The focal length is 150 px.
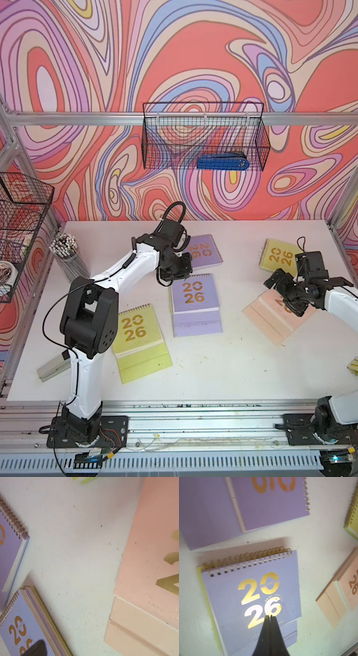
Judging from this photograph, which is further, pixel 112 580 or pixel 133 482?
pixel 112 580

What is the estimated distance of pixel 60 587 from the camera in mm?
263

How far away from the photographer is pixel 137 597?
173 mm

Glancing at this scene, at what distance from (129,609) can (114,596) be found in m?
0.024

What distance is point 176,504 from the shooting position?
0.127 meters

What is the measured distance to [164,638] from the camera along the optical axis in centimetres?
16.0

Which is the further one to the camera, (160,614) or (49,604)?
(49,604)

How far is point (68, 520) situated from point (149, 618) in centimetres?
16.7

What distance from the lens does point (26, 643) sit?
1.033ft

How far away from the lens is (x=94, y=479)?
186 millimetres

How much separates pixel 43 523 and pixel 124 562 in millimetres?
156

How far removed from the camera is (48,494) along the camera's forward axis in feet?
0.796

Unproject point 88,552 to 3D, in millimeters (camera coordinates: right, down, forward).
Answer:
(1, -18, 211)

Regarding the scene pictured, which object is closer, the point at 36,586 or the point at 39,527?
the point at 39,527

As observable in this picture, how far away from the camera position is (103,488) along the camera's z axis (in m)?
0.180

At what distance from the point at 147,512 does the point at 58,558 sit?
0.510 feet

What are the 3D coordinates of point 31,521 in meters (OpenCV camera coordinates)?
(-0.095, -0.072, 0.281)

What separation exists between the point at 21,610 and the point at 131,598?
0.700 feet

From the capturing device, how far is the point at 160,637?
6.43 inches

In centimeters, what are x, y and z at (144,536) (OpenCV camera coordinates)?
(6.1, -3.1, 15.5)

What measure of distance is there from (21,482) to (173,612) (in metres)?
0.301

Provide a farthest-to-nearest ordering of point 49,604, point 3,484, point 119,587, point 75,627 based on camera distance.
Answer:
point 3,484 > point 49,604 > point 75,627 > point 119,587

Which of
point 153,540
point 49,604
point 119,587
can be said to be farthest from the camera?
point 49,604
